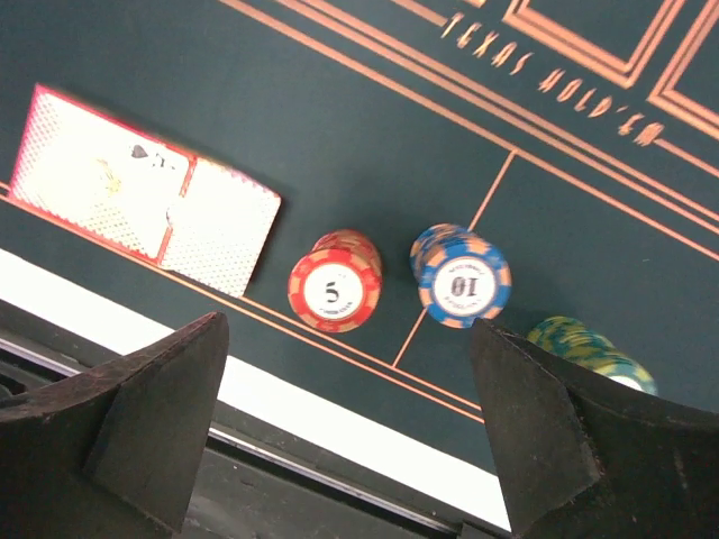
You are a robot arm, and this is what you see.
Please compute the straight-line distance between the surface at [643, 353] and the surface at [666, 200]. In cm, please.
About 9.5 cm

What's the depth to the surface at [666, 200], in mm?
About 252 mm

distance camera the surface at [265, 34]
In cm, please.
About 23.7 cm

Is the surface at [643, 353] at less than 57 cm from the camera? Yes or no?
Yes

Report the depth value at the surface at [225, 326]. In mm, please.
About 148 mm

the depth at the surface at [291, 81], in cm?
About 24.3 cm

